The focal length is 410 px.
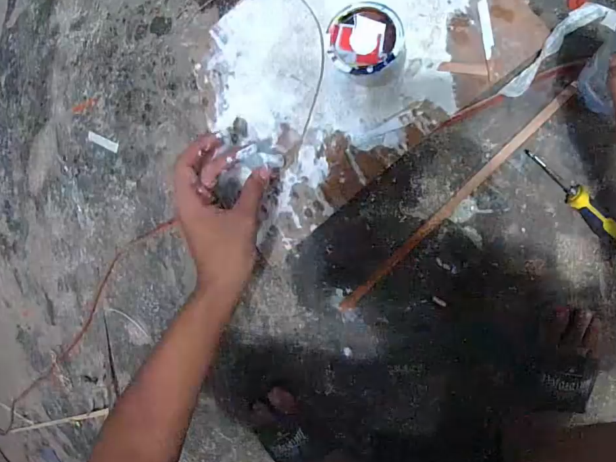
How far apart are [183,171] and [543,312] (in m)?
0.416

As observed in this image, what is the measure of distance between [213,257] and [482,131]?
301 mm

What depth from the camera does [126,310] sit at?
0.577m

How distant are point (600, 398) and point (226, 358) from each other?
53.1cm

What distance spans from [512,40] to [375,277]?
1.015ft

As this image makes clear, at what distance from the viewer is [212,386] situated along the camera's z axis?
0.559 m

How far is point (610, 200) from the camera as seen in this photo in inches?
14.48

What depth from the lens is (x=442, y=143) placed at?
1.338 ft

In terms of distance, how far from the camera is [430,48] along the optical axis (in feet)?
1.263

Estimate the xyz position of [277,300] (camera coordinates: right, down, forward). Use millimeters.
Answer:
(-41, 85, 500)

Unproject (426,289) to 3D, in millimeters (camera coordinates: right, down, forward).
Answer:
(134, 68, 446)

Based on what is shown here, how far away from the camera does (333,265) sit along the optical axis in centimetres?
47.2

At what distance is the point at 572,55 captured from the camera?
13.56 inches

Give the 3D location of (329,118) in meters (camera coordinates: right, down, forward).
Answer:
(0.020, -0.121, 0.429)

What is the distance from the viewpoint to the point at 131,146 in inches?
20.55

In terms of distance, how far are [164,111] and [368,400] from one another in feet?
1.501

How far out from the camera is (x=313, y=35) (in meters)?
0.419
